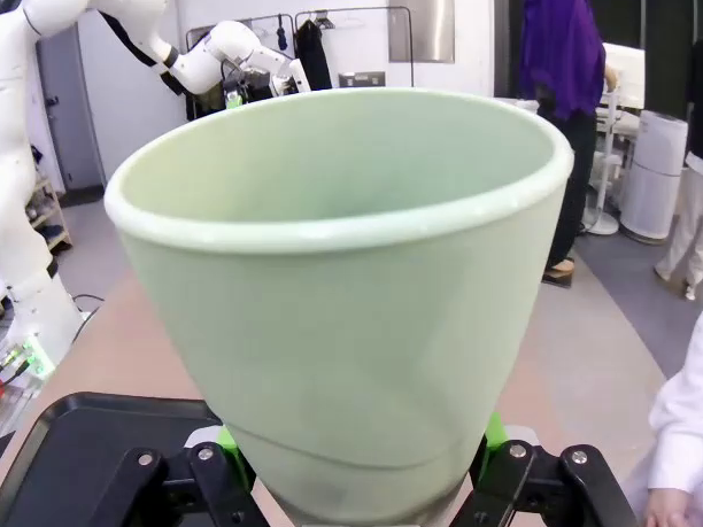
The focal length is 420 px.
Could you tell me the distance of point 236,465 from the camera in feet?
0.319

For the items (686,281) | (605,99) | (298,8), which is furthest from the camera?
(298,8)

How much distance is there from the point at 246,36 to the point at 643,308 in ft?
6.843

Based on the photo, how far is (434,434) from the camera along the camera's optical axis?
0.073 metres

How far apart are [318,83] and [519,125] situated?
11.864 feet

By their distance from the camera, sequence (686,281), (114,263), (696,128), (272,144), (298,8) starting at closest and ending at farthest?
(272,144) < (696,128) < (686,281) < (114,263) < (298,8)

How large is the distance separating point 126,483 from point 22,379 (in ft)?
2.564

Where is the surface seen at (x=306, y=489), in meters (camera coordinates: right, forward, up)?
(-0.011, 0.086, -0.052)

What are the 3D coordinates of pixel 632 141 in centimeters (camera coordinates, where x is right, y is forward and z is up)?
(195.1, 236.5, 87.2)

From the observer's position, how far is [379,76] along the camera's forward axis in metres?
3.493

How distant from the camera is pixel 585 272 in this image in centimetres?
205.6

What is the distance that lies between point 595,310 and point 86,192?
15.993 ft

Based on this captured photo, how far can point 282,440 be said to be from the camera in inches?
2.86

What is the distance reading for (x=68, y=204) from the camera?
3.873 meters

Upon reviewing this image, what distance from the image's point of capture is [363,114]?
4.34 inches

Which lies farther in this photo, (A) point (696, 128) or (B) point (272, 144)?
(A) point (696, 128)

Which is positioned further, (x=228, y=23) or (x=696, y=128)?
(x=696, y=128)

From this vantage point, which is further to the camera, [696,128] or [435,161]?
[696,128]

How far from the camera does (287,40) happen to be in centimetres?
332.3

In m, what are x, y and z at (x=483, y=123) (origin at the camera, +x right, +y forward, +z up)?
(0.031, 0.092, 0.033)

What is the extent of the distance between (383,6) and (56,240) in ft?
10.883

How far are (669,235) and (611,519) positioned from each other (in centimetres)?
316.1

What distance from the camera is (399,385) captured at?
0.061 metres
